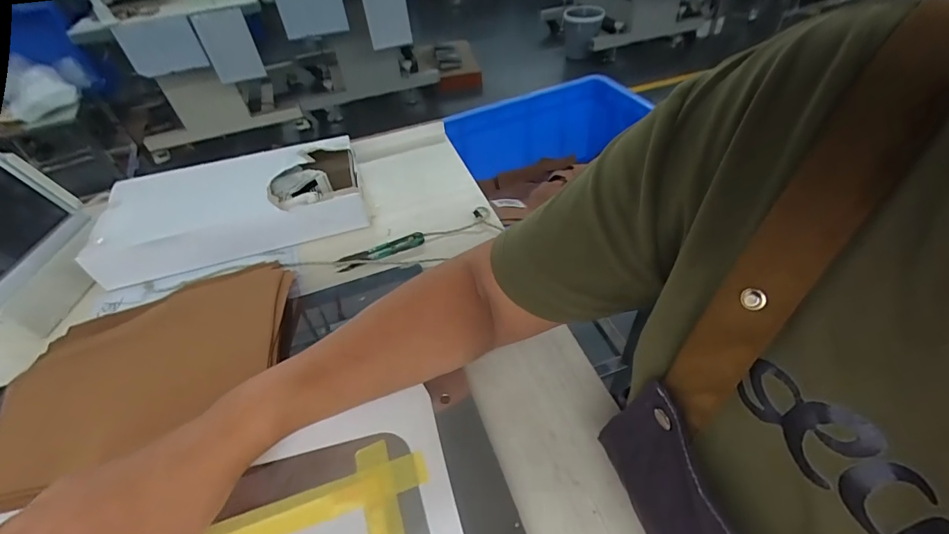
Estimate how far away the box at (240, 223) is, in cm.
52.8
